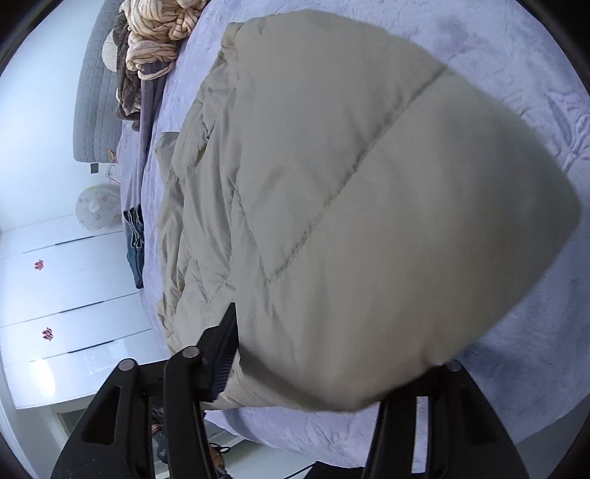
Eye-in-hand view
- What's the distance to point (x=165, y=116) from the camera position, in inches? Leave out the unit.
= 17.7
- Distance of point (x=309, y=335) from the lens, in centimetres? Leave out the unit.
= 8.0
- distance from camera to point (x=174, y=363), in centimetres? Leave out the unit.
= 6.7
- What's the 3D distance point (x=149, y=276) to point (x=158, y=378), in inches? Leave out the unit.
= 31.3
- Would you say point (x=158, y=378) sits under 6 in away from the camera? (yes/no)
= yes
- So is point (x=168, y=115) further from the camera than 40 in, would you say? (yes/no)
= no
